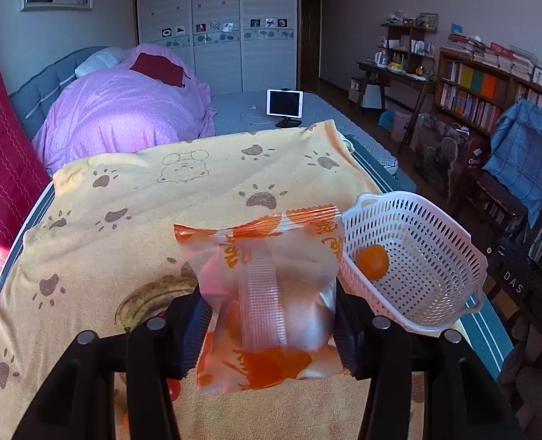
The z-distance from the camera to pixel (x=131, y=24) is 89.1 inches.
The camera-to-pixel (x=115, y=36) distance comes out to 76.2 inches.
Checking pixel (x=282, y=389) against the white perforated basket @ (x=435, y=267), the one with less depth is pixel (x=282, y=389).
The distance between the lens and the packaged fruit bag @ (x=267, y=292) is 3.4 inches.
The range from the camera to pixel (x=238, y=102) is 79.6 inches.
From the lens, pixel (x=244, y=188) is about 15.7 inches away.
